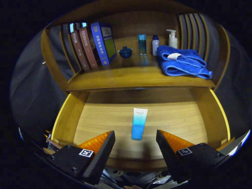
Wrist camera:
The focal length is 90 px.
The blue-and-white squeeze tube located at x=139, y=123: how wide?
3.9 centimetres
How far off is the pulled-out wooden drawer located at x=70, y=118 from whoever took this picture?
24.1 centimetres
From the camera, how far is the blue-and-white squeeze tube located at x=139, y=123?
25.3 centimetres
